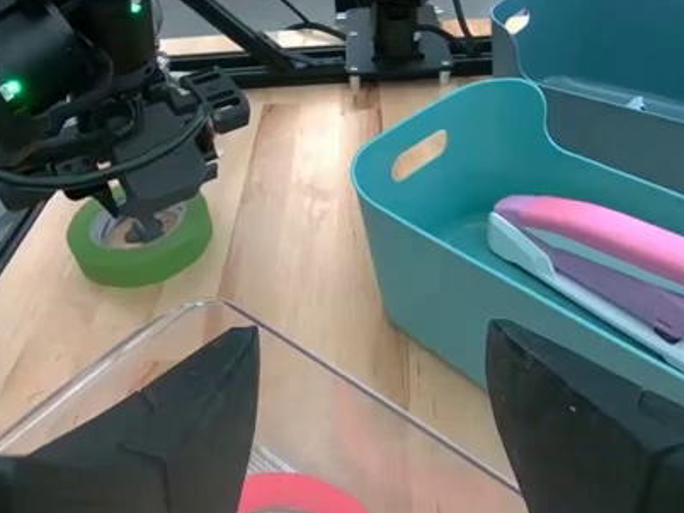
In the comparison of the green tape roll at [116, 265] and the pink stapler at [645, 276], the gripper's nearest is the pink stapler.
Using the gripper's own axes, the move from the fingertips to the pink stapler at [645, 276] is 7.3 inches right, 3.1 inches down and 8.3 inches forward.
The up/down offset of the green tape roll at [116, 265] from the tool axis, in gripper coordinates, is 4.3 inches down.
